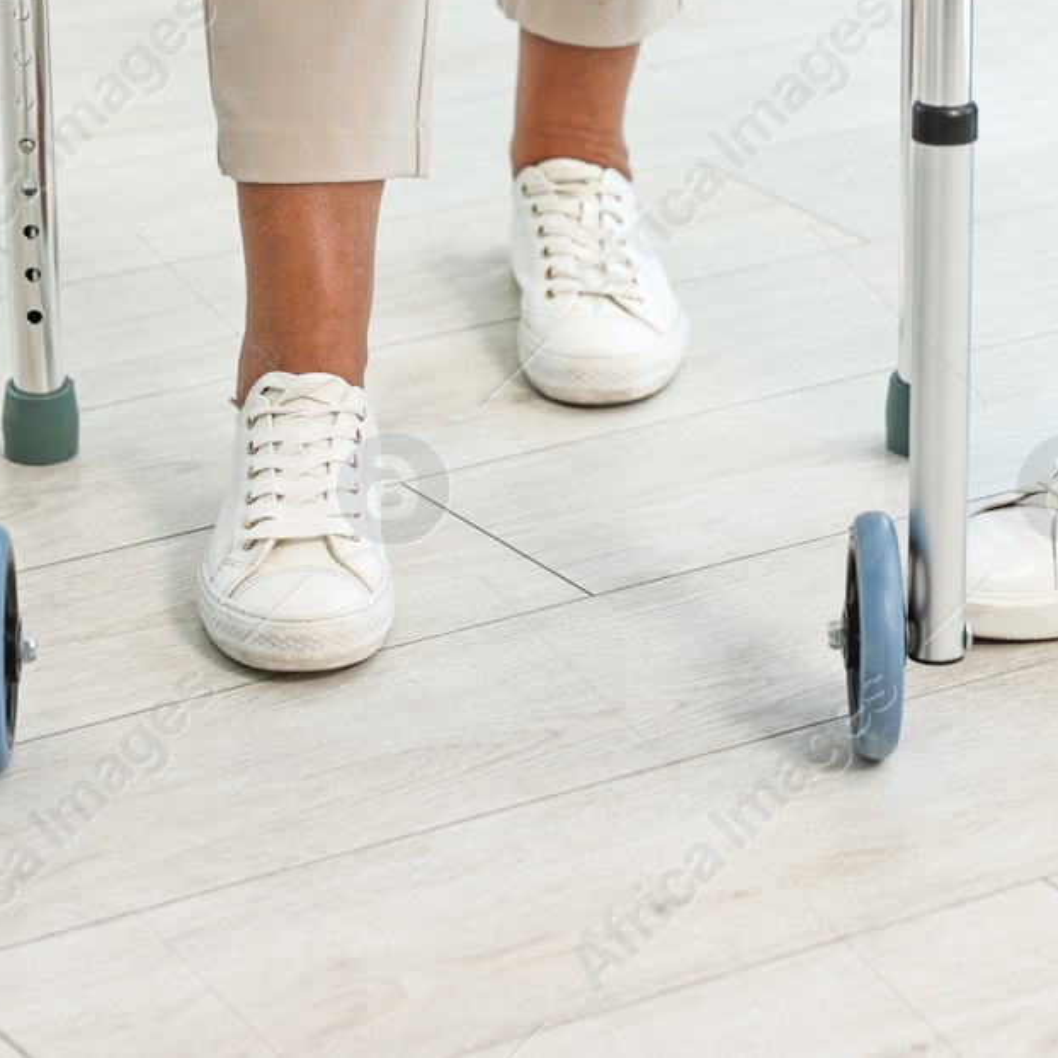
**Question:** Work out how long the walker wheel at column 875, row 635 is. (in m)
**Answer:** Approx. 0.121 meters

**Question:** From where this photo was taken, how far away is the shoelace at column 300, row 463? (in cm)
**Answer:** Approx. 235.5 centimeters

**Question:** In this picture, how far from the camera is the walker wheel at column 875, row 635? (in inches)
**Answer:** Approx. 86.4 inches

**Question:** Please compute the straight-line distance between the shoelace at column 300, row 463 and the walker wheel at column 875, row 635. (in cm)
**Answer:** Approx. 34.5 centimeters

